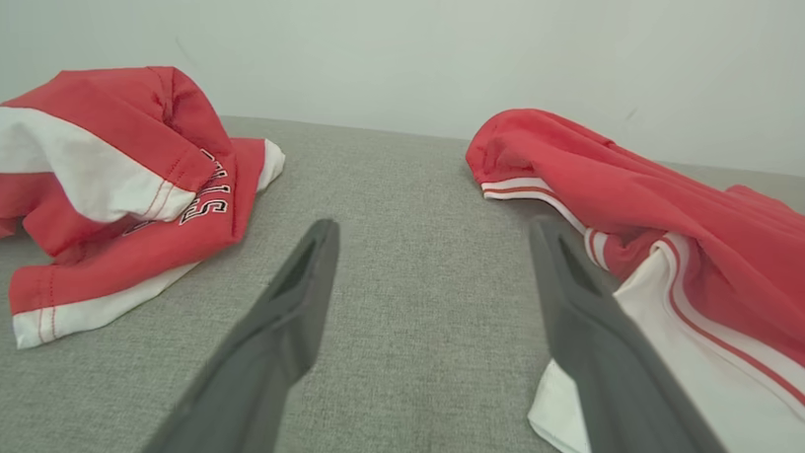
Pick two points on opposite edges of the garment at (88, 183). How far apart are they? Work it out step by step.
Real span ≈ 12.6 cm
Edges: (29, 92), (159, 292)
Span in pixels = sqrt((159 - 29)^2 + (292 - 92)^2) = 239 px
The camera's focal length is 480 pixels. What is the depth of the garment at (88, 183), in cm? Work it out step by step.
Distance from the camera = focal length * real span / span in pixels = 480 * 12.6 / 239 = 25.3 cm
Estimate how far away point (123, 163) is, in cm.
25.5
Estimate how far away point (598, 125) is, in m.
0.640
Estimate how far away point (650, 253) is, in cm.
25.5
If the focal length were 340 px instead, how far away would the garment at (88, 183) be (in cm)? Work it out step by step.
Distance from the camera = focal length * real span / span in pixels = 340 * 12.6 / 239 = 17.9 cm
